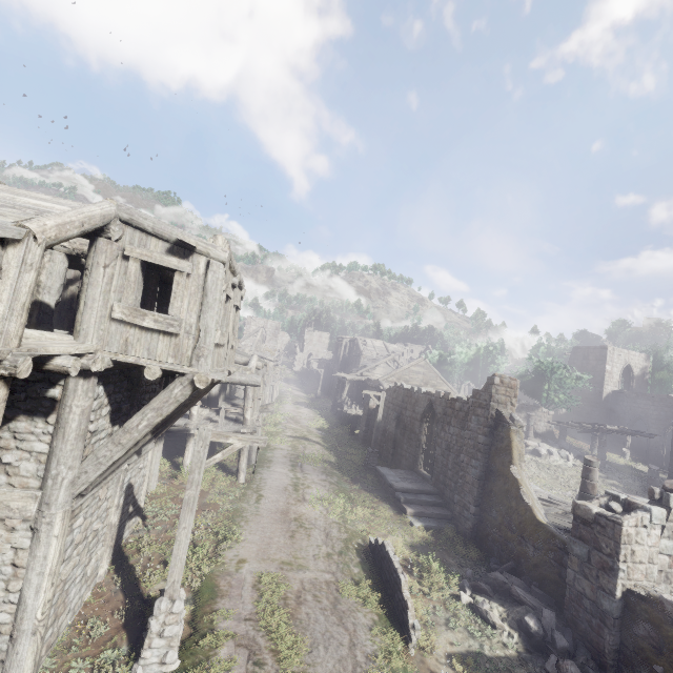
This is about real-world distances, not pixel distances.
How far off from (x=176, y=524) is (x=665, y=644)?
13368 millimetres

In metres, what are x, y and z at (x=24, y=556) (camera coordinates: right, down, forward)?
(-5.72, 4.04, 6.17)

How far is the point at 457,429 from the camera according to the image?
643 inches

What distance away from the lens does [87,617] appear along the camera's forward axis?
7.61 m

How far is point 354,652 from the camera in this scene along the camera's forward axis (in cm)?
767

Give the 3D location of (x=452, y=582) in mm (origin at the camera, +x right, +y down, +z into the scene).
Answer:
(3742, 7907, 10836)

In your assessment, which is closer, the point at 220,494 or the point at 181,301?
the point at 181,301

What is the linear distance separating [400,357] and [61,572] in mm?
50959

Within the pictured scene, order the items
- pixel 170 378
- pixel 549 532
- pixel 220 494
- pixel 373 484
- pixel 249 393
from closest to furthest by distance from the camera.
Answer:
1. pixel 549 532
2. pixel 170 378
3. pixel 220 494
4. pixel 249 393
5. pixel 373 484

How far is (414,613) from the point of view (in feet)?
28.5

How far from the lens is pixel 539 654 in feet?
28.5

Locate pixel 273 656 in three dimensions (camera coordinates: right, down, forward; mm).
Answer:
(-1350, 6910, 7262)

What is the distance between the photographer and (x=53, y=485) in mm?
6293

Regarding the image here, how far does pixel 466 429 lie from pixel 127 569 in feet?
44.5

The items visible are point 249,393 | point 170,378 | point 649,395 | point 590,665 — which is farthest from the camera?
point 649,395

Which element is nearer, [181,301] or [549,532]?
[181,301]

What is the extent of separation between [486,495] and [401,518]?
3727 millimetres

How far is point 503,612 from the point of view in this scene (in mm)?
9750

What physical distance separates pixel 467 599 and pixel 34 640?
34.6 feet

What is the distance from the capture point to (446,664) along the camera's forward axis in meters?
8.09

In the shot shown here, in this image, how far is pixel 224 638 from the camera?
7461 mm

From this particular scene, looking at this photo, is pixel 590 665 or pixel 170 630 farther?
pixel 590 665

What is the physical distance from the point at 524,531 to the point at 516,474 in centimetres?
190
